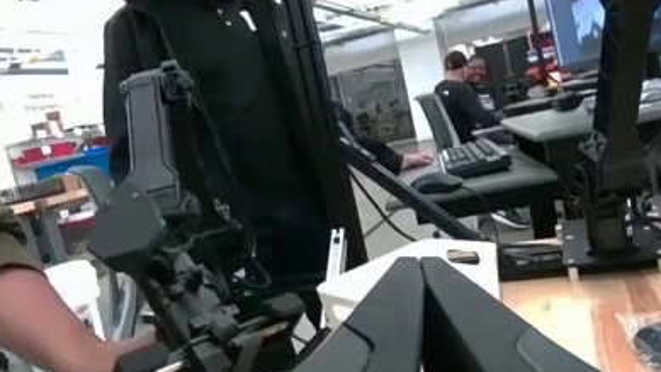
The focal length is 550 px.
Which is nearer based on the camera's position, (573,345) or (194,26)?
(573,345)

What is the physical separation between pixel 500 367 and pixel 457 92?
381.2 cm

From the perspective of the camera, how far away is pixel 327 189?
825 mm

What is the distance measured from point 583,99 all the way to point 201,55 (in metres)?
0.995

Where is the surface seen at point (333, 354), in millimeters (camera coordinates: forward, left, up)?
(68, -1, -20)

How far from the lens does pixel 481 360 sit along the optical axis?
0.212 feet

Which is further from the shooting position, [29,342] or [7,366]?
[7,366]

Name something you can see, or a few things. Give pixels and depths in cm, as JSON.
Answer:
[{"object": "dark hoodie", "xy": [223, 78], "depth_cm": 133.9}]

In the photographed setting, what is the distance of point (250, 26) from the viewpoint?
4.633 ft

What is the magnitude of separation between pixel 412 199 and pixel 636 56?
0.339 m

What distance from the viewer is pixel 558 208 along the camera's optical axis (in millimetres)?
1109

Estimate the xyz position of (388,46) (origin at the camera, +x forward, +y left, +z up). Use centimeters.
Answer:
(482.1, -51.0, 121.3)

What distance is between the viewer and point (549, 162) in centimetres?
110.6

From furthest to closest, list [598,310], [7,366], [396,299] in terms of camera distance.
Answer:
[7,366]
[598,310]
[396,299]

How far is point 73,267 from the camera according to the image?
3.001 metres

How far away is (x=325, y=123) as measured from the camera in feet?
2.631

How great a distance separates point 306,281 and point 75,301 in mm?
2420

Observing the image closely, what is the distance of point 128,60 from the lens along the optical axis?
1.294 meters
